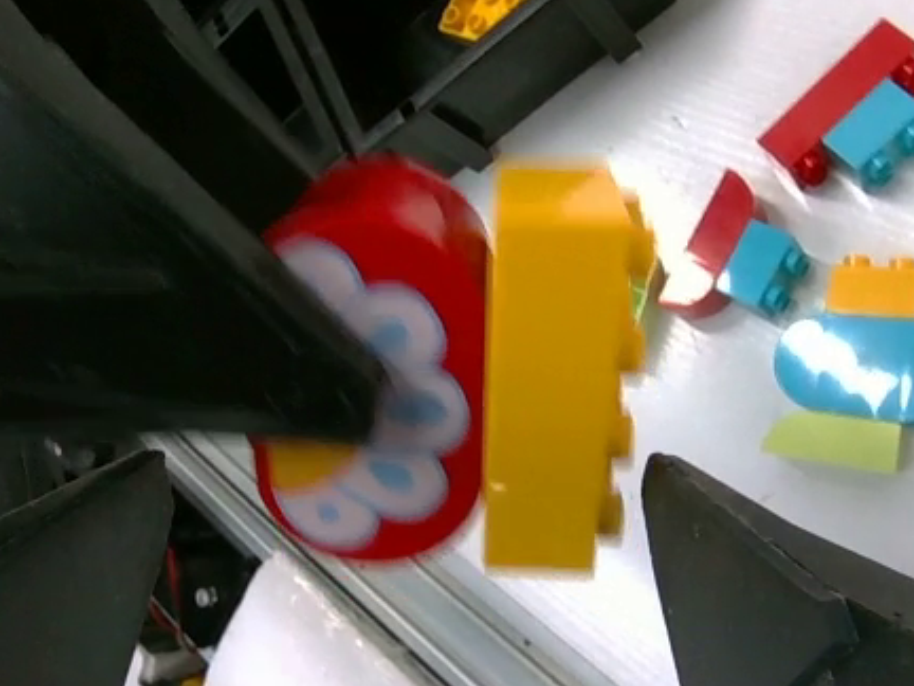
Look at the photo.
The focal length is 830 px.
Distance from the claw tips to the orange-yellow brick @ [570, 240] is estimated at 5.6 cm.
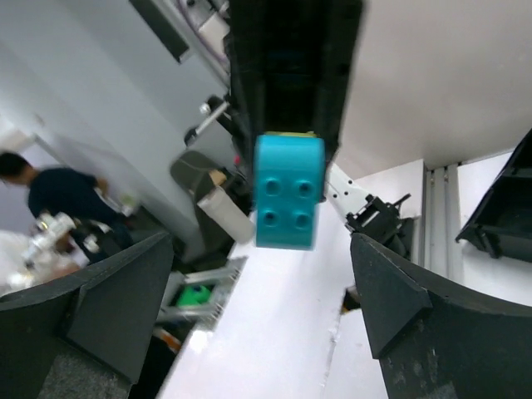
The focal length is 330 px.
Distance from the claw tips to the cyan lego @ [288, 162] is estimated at 4.0 cm.
